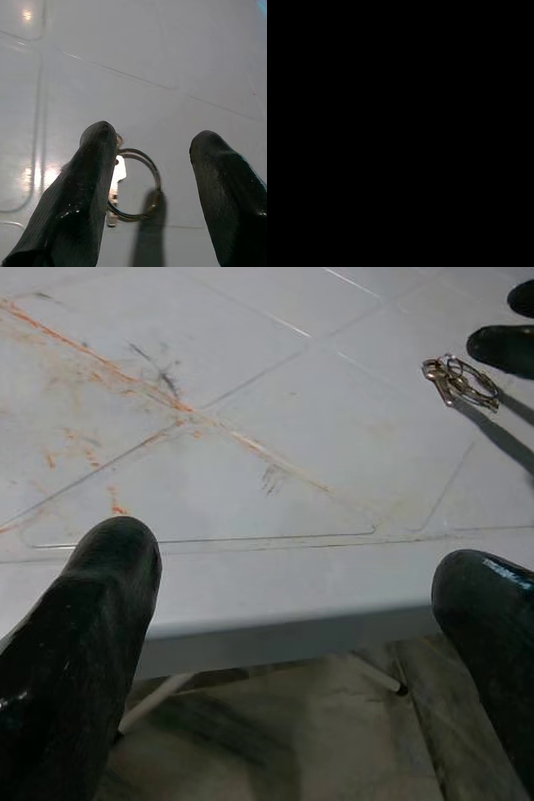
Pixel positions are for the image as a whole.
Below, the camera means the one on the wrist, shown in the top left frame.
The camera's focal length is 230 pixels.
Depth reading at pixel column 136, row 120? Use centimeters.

It's 15.9 centimeters away.

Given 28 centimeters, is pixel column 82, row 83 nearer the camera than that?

yep

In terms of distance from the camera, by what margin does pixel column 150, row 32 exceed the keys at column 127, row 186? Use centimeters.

8.4 centimeters more distance.

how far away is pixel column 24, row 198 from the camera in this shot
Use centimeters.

Somewhere near 10.9 centimeters.

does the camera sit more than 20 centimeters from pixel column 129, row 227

nope

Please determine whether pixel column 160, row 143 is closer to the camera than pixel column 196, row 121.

yep

